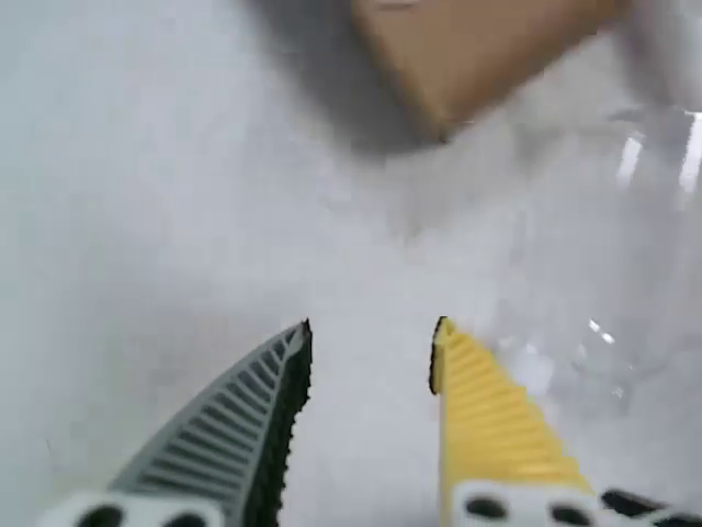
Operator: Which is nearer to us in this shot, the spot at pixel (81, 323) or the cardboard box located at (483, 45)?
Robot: It's the cardboard box located at (483, 45).
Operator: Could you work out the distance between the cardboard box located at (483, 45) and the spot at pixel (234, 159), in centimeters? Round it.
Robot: My estimate is 11 centimeters.
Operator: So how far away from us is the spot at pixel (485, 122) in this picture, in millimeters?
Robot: It's roughly 197 millimeters from the lens.
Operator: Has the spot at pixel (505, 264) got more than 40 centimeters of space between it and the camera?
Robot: No.
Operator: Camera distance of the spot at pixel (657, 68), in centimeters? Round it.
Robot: Its depth is about 18 centimeters.
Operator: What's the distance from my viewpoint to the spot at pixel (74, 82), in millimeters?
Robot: The depth is 231 millimeters.
